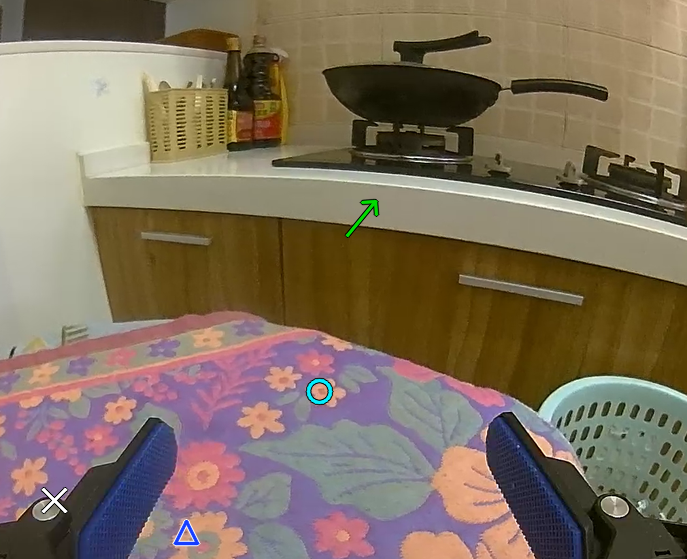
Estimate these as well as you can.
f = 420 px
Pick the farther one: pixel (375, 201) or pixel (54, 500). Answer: Pixel (375, 201)
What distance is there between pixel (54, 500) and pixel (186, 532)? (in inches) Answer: Roughly 5.4 inches
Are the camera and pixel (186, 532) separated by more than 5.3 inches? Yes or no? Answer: Yes
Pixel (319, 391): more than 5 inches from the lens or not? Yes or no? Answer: Yes
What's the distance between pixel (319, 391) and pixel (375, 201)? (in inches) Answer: Roughly 9.5 inches
